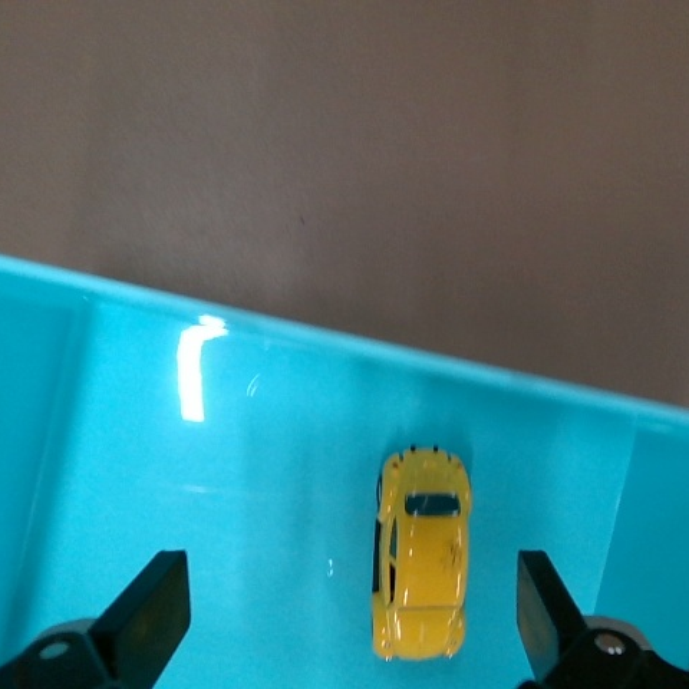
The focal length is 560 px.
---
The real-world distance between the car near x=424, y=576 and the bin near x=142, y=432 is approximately 146 millimetres.
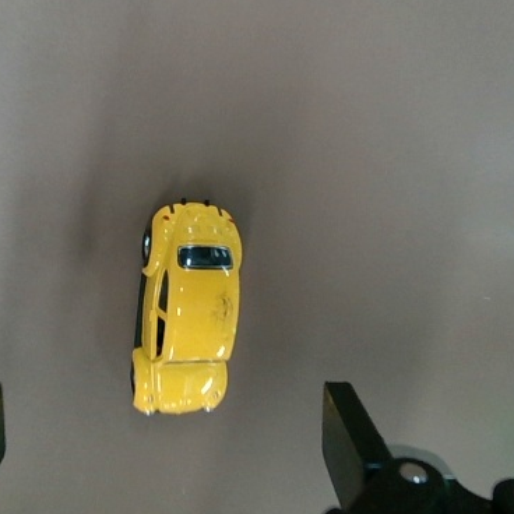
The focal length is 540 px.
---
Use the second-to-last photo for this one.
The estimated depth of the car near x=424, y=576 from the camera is 244 millimetres.
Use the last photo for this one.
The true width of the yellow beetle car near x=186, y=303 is 47 millimetres.
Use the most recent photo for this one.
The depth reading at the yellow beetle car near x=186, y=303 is 237 millimetres.
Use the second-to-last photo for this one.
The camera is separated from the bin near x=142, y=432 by 263 millimetres.
